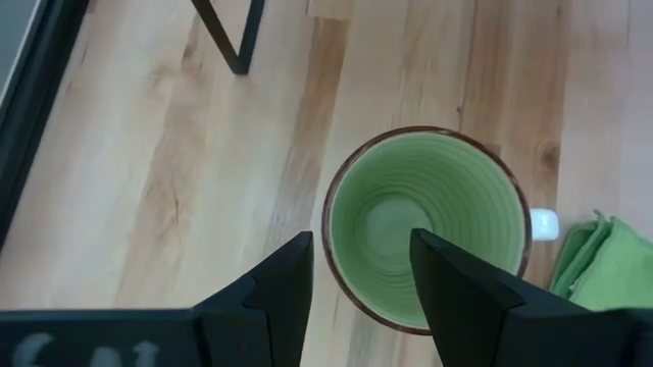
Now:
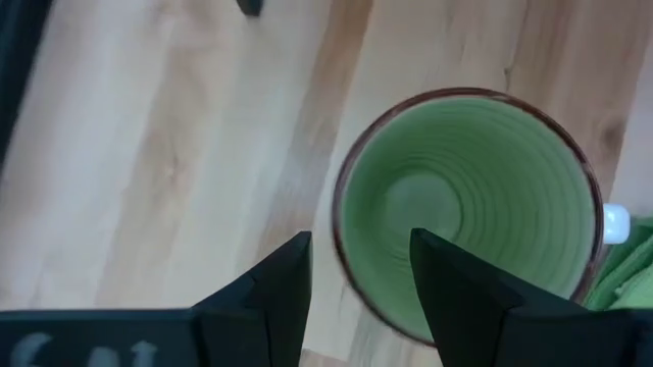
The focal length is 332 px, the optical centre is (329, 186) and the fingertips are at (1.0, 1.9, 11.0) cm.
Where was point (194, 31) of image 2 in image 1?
[191, 90]
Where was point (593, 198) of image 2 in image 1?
[522, 206]
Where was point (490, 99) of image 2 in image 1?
[439, 134]
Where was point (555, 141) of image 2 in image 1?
[491, 164]
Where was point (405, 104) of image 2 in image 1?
[373, 141]
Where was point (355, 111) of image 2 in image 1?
[334, 150]
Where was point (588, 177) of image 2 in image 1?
[516, 186]
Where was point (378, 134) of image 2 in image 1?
[353, 166]
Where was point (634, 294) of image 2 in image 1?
[583, 289]
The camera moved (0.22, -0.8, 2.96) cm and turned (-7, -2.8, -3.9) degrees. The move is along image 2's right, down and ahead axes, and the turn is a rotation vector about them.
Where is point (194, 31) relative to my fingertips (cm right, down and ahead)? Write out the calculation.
In image 1: (191, 90)
Lens distortion: small
With the camera's turn undone = (191, 90) rotated by (7, 2.8, 3.9) degrees = (212, 37)
Shift in x = 212 - 194 = 18 px
Pixels from centre = 212 - 329 = -117 px
Depth = (focal length * move right - pixels from centre * move ahead) / shift = (332 * 0.22 - (-117) * 2.96) / 18 = (73.04 - (-346.32)) / 18 = 419.36 / 18 = 23.3 cm
Right of the camera ≈ -9.6 cm
Down from the camera ≈ -11.1 cm
Offset = (right, down, depth) - fingertips = (-9.6, -11.1, 23.3) - (1.0, 1.9, 11.0) = (-10.6, -13.0, 12.3) cm
Is that point where the fingertips would close? no
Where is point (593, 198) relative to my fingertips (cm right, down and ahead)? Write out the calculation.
In image 1: (522, 206)
Lens distortion: small
With the camera's turn undone = (522, 206) rotated by (7, 2.8, 3.9) degrees = (543, 179)
Shift in x = 543 - 593 = -50 px
Pixels from centre = 543 - 329 = 214 px
Depth = (focal length * move right - pixels from centre * move ahead) / shift = (332 * 0.22 - 214 * 2.96) / (-50) = (73.04 - 633.44) / (-50) = -560.4 / (-50) = 11.2 cm
Right of the camera = (x - centre x) * depth / focal length = (593 - 329) * 11.2 / 332 = 8.9 cm
Down from the camera = (y - centre y) * depth / focal length = (198 - 186) * 11.2 / 332 = 0.4 cm
Offset = (right, down, depth) - fingertips = (8.9, 0.4, 11.2) - (1.0, 1.9, 11.0) = (7.9, -1.5, 0.2) cm
Is that point where the fingertips would close? no
